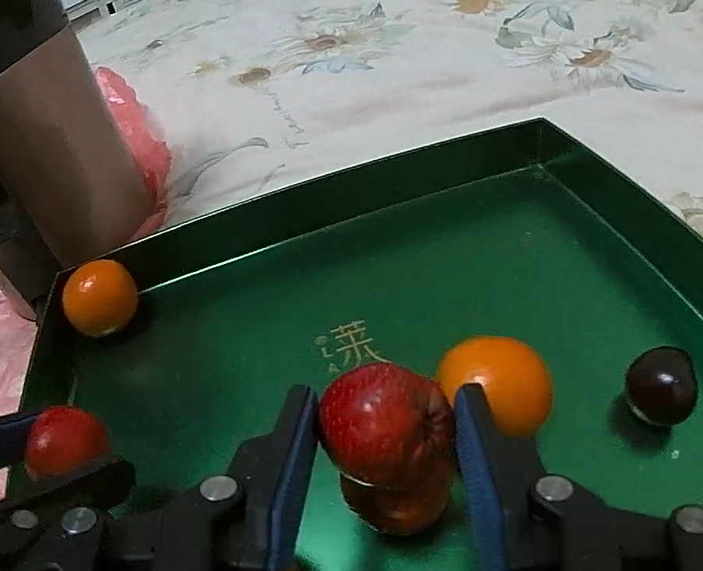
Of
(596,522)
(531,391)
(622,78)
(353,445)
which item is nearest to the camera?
(596,522)

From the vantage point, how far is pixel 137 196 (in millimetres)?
305

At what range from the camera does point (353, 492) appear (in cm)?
12.6

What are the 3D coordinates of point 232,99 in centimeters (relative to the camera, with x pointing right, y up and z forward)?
(-11.2, 17.0, 41.0)

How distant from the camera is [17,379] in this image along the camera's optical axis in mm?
221

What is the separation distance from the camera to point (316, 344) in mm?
203

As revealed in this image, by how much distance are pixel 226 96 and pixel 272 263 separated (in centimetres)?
25.5

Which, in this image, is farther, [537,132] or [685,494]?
[537,132]

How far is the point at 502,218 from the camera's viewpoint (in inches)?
9.47

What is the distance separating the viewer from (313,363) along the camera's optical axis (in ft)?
0.644

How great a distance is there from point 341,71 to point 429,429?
38.3cm

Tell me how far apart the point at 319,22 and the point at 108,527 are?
0.610m

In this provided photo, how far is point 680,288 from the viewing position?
0.587 feet

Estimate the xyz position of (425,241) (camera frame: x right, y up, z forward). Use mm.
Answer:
(37, 22, 238)

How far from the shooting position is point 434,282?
21.6cm

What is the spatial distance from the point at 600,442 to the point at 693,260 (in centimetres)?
9.2

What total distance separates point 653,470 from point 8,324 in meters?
0.374

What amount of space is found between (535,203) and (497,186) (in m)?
0.026

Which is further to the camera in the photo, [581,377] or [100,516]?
[581,377]

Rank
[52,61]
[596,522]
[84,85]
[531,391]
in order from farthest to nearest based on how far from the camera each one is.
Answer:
[84,85] > [52,61] > [531,391] > [596,522]

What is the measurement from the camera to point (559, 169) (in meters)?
0.251

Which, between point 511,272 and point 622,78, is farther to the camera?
point 622,78

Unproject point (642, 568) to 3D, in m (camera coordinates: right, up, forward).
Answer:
(0.048, -0.049, 0.060)
